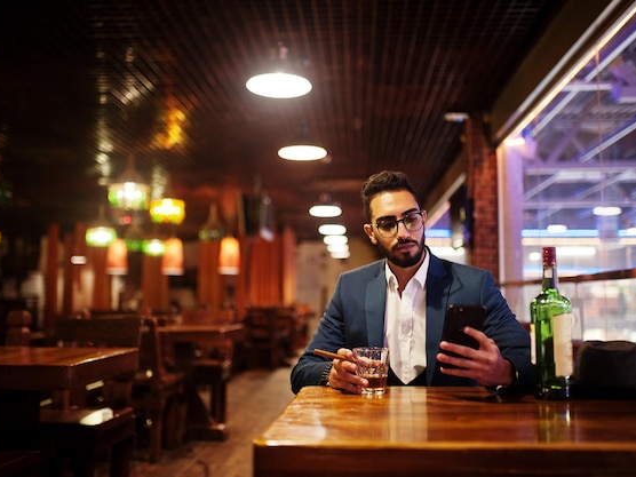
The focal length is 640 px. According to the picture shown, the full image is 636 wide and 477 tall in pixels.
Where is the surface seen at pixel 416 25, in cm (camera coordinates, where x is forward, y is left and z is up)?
(473, -73, 158)

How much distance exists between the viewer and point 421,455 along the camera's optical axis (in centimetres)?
105

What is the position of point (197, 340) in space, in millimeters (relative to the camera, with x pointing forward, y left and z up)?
(5339, 1005, -848)

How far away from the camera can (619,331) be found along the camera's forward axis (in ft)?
12.4

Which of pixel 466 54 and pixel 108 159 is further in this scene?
pixel 108 159

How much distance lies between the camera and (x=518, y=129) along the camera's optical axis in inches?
238

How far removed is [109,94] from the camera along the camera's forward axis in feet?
21.0

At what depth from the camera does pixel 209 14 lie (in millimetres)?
4598

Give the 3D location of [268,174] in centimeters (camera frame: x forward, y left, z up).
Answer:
(1070, 83, 107)

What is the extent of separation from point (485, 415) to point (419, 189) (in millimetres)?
11265

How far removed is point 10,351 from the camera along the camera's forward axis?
3.17m

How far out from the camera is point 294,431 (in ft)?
3.82

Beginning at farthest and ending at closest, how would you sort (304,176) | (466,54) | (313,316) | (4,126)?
(313,316), (304,176), (4,126), (466,54)

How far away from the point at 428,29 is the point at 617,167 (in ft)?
5.79

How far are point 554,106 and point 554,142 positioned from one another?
417 millimetres

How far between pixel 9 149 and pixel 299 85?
19.3ft

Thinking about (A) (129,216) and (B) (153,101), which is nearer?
(B) (153,101)

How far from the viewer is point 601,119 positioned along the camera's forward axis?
13.8 feet

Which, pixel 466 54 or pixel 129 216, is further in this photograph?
pixel 129 216

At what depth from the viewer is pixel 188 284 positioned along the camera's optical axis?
72.1 feet

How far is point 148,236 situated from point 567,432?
15118mm

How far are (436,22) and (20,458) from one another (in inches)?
152

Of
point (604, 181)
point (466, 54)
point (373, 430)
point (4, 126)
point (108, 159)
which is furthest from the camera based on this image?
point (108, 159)
